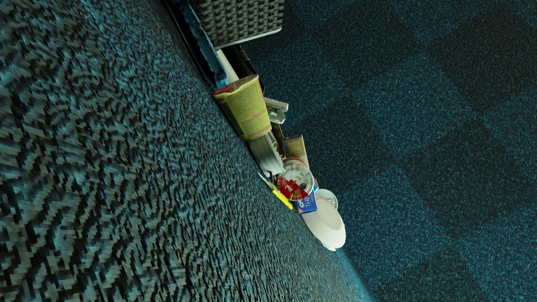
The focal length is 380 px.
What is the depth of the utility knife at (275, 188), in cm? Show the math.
Edges: (258, 172), (292, 209)
Actual span parallel to the image plane ≈ 10.4 cm
Apparent span = √((292 - 258)² + (209 - 172)²) = 50 px
Distance = focal length · actual span / apparent span = 380 · 10.4 / 50 = 79.0 cm
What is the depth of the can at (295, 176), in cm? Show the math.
Edges: (295, 157), (295, 200)
Actual span parallel to the image plane ≈ 10.7 cm
Apparent span = 200 - 157 = 43 px
Distance = focal length · actual span / apparent span = 380 · 10.7 / 43 = 94.6 cm
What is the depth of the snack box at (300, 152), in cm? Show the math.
Edges: (292, 135), (308, 212)
Actual span parallel to the image plane ≈ 21.1 cm
Apparent span = √((308 - 292)² + (212 - 135)²) = 79 px
Distance = focal length · actual span / apparent span = 380 · 21.1 / 79 = 101.5 cm
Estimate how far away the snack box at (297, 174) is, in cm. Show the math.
Edges: (295, 157), (295, 197)
Actual span parallel to the image plane ≈ 11.9 cm
Apparent span = 197 - 157 = 40 px
Distance = focal length · actual span / apparent span = 380 · 11.9 / 40 = 113.0 cm
